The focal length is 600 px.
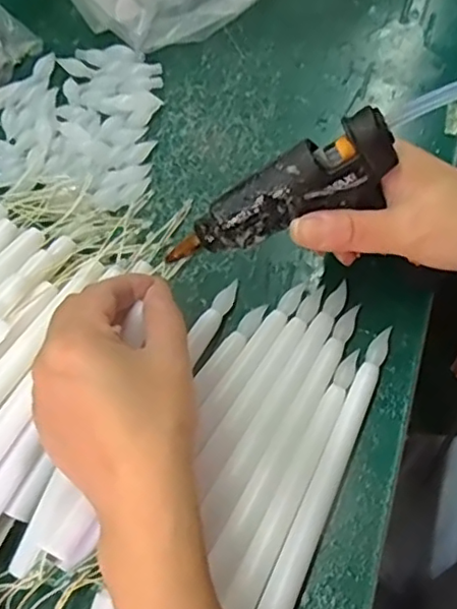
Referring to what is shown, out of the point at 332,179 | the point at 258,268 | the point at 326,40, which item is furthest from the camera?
the point at 326,40

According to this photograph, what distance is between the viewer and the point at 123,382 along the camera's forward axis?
0.829 ft

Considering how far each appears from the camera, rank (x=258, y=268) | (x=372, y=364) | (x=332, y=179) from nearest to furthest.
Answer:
(x=332, y=179), (x=372, y=364), (x=258, y=268)

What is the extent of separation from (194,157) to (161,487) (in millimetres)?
236

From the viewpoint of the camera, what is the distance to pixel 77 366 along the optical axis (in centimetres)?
25.3

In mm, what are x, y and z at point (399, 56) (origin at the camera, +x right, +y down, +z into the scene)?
(117, -164, 410)

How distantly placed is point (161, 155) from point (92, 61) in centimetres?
9.2

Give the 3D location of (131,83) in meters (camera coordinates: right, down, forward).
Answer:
(-0.060, -0.143, 0.428)

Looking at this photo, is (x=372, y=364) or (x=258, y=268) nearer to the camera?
(x=372, y=364)

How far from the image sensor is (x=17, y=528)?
32.6 centimetres

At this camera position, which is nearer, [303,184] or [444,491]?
[303,184]

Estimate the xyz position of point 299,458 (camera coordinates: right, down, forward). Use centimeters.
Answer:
(3.9, 8.2, 31.0)

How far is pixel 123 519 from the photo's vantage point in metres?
0.239

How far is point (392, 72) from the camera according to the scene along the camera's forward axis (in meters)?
0.405

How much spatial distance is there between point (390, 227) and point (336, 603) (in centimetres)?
18.7

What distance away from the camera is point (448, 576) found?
45.5 cm

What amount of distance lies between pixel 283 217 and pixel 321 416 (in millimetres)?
107

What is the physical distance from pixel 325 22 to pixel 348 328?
9.15 inches

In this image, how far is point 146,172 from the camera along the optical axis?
1.332 ft

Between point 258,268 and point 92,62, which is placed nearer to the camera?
point 258,268

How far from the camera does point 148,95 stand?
16.73 inches

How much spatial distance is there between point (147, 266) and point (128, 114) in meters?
0.113

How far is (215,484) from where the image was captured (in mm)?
301
